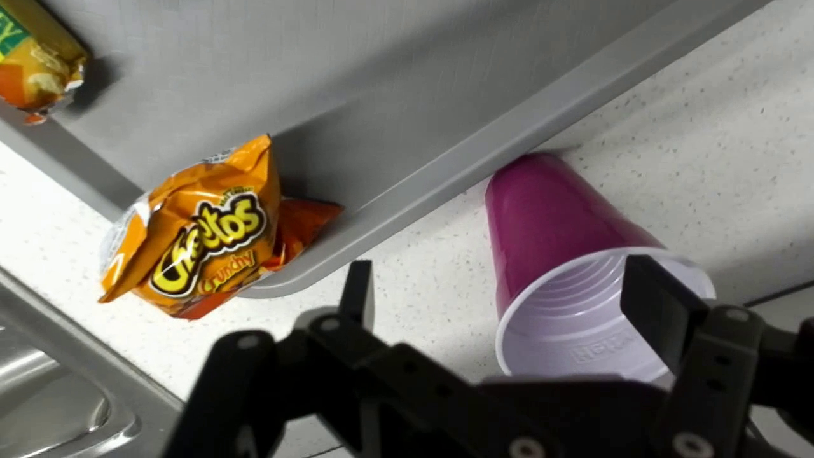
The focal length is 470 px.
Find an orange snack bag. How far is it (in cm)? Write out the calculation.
Pixel: (215, 235)
Endpoints: (98, 301), (280, 188)
Apparent span = √((280 − 98)² + (301 − 188)²) = 214 px
Actual span ≈ 9.9 cm
Distance from the camera = focal length × actual span / apparent span = 470 × 9.9 / 214 = 21.7 cm
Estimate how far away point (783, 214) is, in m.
0.300
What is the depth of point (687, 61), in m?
0.240
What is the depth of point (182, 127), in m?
0.248
